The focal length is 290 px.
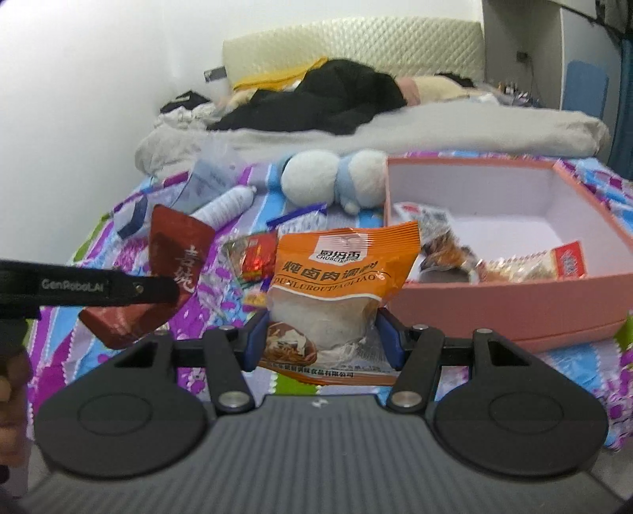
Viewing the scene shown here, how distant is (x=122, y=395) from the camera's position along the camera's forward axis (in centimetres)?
4.8

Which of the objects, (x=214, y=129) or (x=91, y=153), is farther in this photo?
(x=91, y=153)

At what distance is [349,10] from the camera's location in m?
1.50

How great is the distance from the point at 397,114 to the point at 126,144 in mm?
1449

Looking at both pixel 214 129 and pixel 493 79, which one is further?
pixel 493 79

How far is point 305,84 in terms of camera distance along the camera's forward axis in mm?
950

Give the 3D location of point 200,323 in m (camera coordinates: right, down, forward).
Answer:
(-0.166, 0.109, 0.368)

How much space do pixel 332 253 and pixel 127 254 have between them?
0.56 metres

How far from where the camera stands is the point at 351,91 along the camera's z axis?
0.92m

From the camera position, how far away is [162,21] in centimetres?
147.8

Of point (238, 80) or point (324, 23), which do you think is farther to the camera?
point (238, 80)

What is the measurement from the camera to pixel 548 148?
0.65 meters

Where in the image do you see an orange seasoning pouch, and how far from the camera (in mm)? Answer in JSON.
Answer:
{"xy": [340, 285], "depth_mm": 140}

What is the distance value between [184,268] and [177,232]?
0.03 m

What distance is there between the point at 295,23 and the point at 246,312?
1979mm

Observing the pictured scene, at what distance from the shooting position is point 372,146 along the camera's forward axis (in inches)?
26.69

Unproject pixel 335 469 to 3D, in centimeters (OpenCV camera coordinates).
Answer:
(0.2, 3.7, 3.8)

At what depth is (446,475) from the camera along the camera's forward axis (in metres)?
0.03

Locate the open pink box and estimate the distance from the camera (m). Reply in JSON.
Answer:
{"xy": [514, 304], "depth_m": 0.221}
